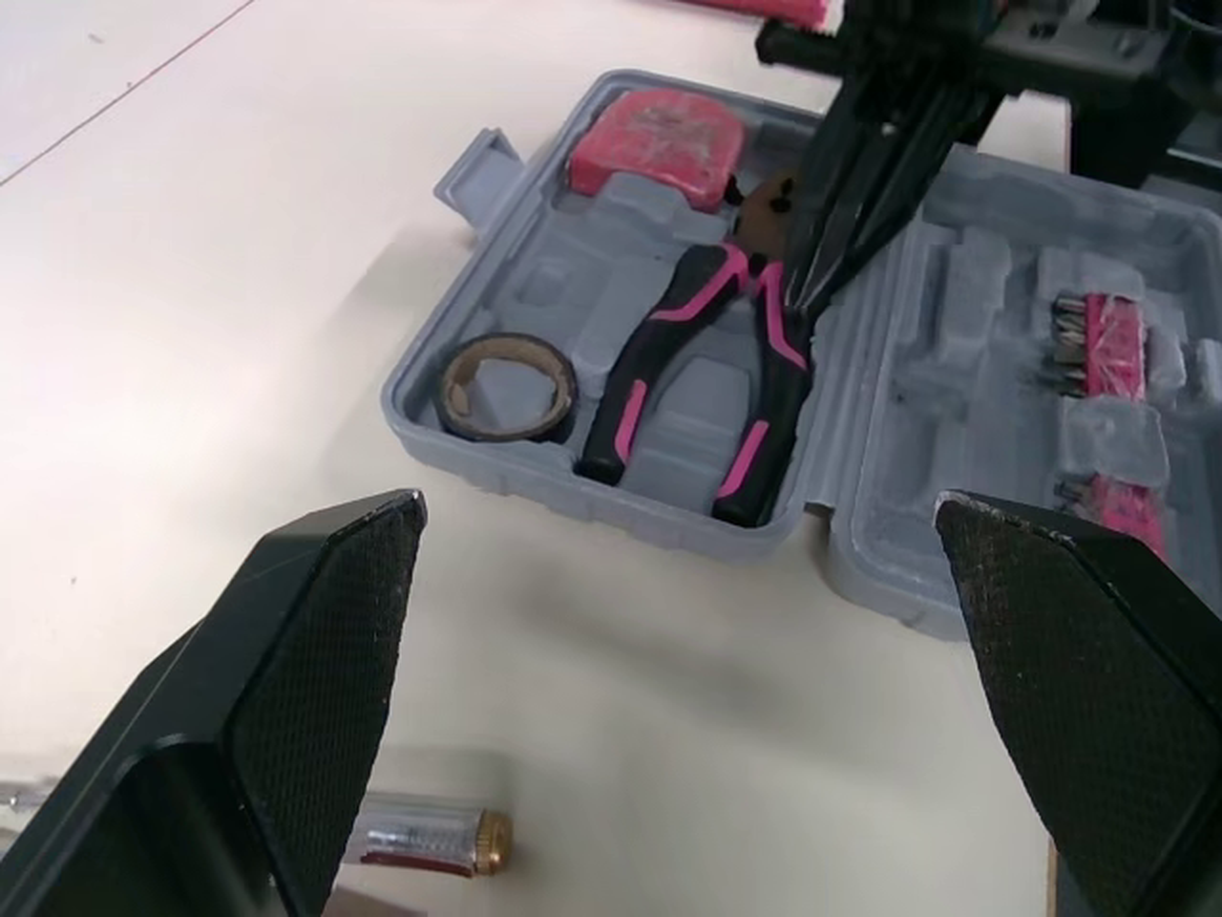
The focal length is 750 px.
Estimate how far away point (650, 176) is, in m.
0.272
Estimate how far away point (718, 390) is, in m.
0.232
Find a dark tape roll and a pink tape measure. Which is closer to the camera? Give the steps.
Dark tape roll: at (468, 388), depth ≈ 22.6 cm
Pink tape measure: at (659, 144), depth ≈ 27.9 cm
Compare the depths: 22.6 < 27.9
Closer to the camera: dark tape roll
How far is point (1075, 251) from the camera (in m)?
0.275
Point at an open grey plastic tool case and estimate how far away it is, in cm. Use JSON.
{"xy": [556, 480], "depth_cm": 20.0}
